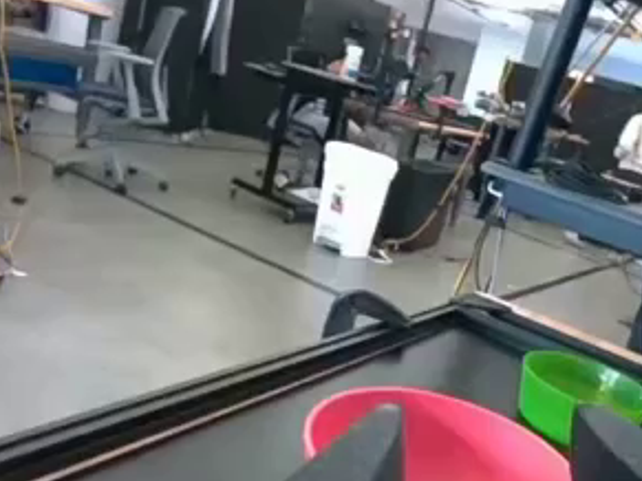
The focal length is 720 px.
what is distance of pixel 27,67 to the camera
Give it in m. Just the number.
4.4
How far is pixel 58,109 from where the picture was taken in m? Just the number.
5.3
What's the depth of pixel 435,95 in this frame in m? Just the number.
5.1
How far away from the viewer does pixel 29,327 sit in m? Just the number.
2.5
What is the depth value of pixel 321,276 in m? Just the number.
3.7
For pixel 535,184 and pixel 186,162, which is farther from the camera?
pixel 186,162
